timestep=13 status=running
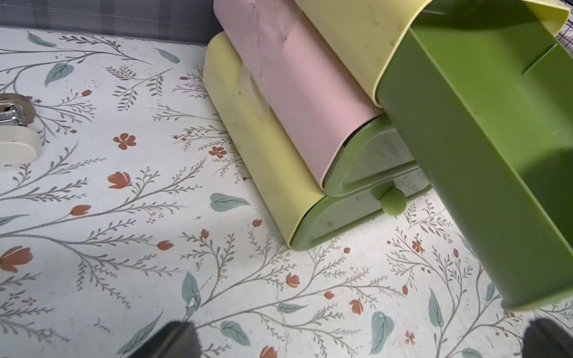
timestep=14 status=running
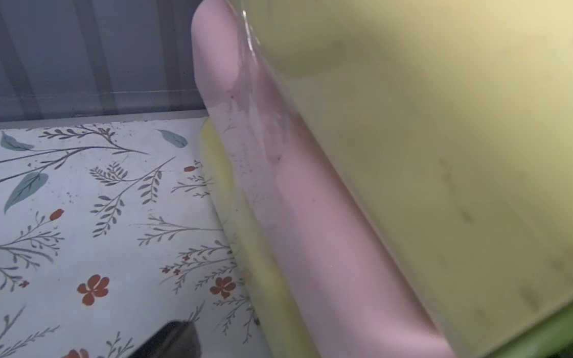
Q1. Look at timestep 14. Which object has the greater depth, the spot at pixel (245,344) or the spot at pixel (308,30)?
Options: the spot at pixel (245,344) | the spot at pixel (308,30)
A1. the spot at pixel (245,344)

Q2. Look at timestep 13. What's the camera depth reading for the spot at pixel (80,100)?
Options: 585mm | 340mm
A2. 340mm

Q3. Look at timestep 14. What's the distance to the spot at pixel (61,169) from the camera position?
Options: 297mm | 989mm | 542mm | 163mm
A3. 297mm

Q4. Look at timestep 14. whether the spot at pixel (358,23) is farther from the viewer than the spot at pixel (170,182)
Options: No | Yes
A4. No

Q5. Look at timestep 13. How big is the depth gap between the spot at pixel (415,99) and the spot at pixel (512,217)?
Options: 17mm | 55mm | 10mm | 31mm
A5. 31mm

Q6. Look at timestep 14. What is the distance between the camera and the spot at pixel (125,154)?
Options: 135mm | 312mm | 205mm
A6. 312mm

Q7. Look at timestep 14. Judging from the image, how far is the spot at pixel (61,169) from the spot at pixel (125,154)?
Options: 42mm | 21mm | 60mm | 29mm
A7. 42mm

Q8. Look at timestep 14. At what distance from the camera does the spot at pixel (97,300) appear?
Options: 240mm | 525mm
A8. 240mm

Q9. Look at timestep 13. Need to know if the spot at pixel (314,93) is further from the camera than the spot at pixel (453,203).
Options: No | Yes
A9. Yes

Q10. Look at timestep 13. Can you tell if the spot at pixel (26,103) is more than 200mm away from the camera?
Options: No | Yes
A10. Yes

